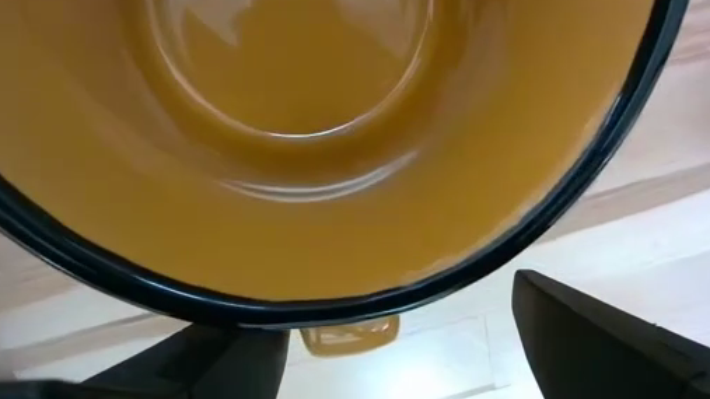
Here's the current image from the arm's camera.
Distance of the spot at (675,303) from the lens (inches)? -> Depth: 8.7 in.
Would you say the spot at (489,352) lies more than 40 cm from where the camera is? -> no
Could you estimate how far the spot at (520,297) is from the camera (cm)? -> Maybe 10.2 cm.
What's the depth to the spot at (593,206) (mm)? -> It's 192 mm away.
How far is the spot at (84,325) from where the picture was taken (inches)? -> Close to 6.6 in.
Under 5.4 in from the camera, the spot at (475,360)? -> no
